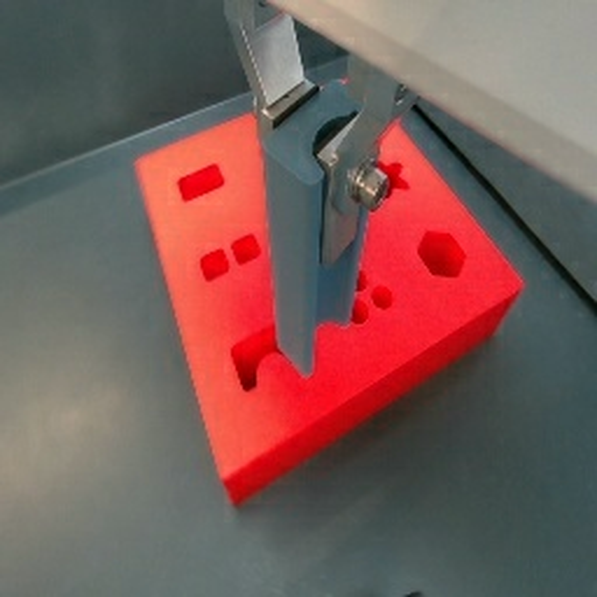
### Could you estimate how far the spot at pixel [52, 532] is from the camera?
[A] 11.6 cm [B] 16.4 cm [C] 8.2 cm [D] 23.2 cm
D

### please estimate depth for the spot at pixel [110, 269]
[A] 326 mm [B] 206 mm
A

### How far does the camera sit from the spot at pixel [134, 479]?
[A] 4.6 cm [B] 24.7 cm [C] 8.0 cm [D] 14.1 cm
B

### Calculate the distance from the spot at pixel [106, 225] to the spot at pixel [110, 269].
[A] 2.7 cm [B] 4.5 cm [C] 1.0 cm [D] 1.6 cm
B

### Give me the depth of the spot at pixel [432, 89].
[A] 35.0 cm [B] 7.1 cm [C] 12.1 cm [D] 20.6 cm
B

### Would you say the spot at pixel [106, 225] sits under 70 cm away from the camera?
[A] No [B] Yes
B

